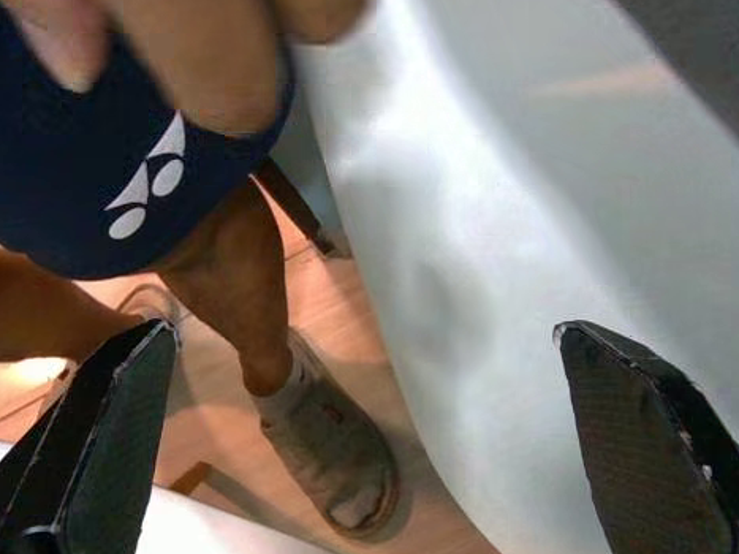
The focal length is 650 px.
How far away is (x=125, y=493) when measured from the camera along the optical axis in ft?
0.274

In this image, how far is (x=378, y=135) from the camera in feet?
0.970

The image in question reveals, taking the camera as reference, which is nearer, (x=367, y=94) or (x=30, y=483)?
(x=30, y=483)

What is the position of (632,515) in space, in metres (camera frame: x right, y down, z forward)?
(0.035, 0.032, 0.089)

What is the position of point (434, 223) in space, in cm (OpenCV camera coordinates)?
(2.8, -2.4, 28.8)

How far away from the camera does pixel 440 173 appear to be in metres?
0.288

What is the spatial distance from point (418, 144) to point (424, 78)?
2.9 centimetres

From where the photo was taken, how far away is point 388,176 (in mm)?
296

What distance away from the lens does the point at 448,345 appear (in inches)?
10.98

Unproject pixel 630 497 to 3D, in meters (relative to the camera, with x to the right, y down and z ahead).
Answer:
(0.035, 0.030, 0.090)

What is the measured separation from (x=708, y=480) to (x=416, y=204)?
0.735 feet

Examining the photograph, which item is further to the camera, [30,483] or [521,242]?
[521,242]

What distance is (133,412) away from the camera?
8.7cm

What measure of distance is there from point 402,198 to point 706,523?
9.06 inches

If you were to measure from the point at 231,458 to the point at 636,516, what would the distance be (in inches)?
35.77

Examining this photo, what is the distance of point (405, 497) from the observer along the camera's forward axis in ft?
2.663

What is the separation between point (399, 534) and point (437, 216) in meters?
0.610

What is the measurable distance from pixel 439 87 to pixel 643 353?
0.207 m

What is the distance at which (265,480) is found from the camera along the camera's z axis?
0.909m

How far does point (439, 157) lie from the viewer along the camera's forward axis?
0.944 ft
